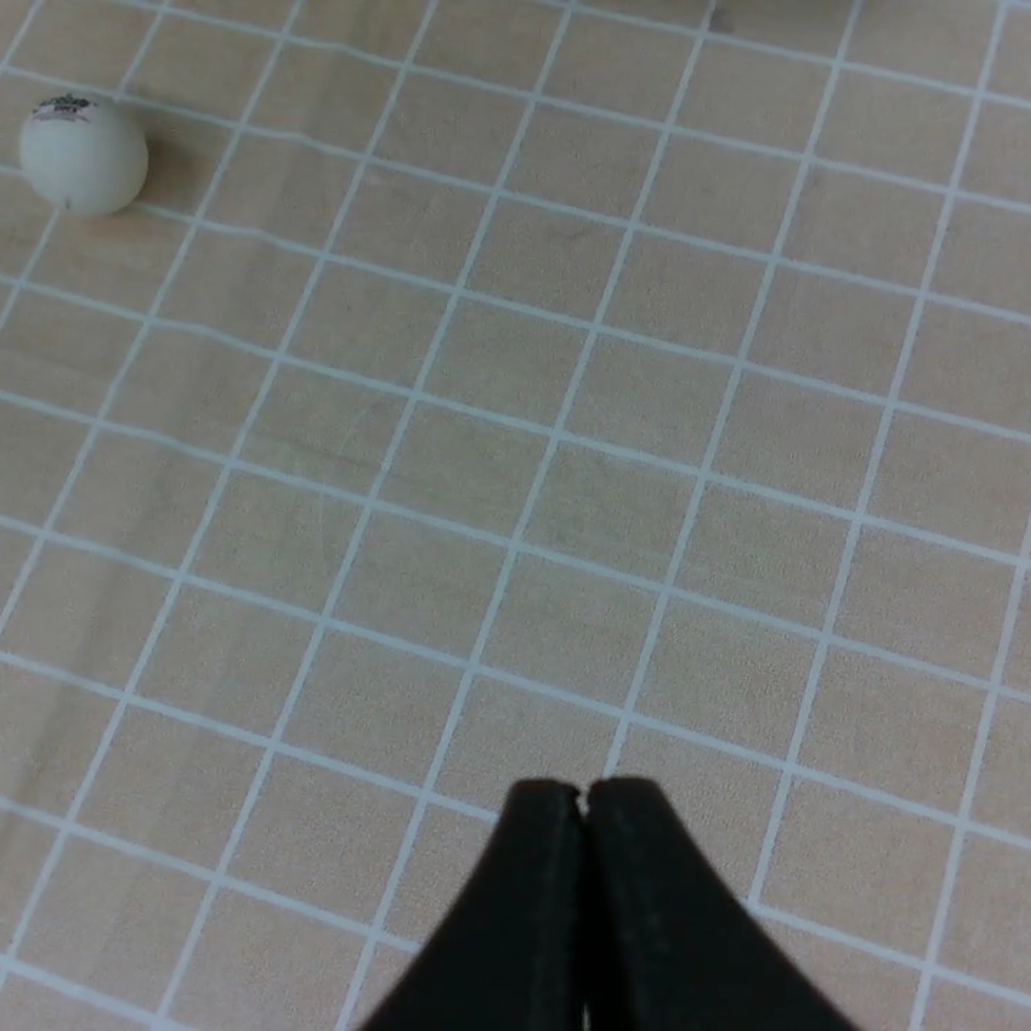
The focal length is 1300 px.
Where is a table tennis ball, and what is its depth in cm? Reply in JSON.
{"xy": [82, 133], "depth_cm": 41.7}
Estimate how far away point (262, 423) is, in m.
0.417
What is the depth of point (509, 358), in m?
0.417
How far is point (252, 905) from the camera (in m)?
0.367
